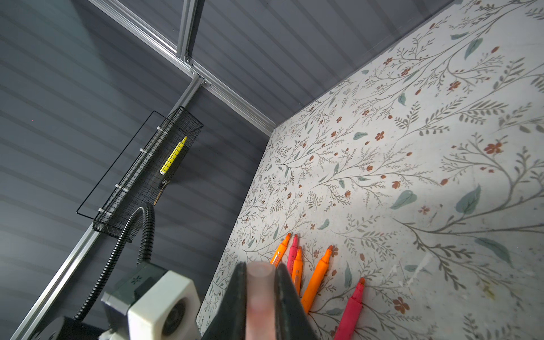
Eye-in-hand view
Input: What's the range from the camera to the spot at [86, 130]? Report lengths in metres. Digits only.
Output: 0.585
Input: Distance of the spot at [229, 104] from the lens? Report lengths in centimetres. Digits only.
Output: 83.2
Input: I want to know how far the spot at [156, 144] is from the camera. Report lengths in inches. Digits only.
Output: 25.6
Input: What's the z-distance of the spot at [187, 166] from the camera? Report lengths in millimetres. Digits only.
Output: 704
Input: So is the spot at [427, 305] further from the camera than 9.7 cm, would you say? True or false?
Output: true
